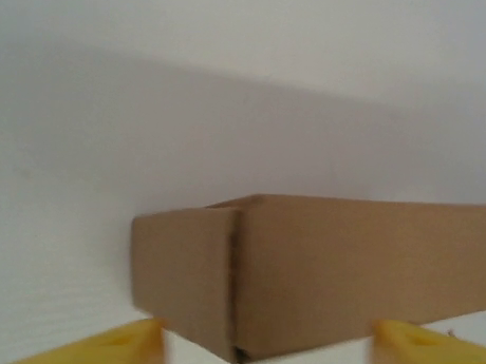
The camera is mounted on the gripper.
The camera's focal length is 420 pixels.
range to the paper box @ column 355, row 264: 13 cm
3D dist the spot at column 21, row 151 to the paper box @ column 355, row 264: 14 cm
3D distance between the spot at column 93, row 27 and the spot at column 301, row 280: 15 cm
